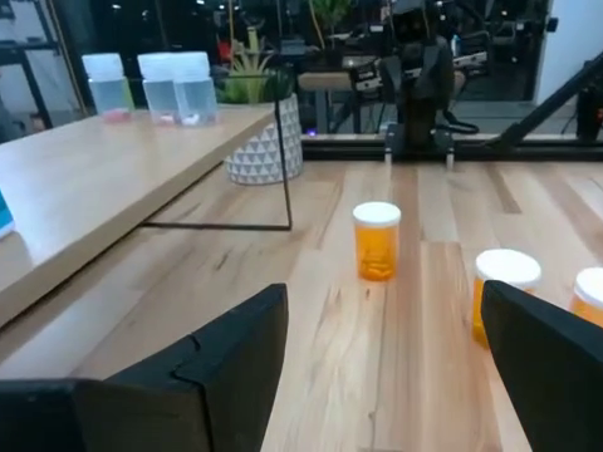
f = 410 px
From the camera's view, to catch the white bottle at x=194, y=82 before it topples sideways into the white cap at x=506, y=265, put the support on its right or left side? Right.
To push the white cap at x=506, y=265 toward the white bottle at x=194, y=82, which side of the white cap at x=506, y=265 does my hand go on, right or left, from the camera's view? Right.
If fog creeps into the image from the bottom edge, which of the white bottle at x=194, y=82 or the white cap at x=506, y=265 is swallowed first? The white cap.
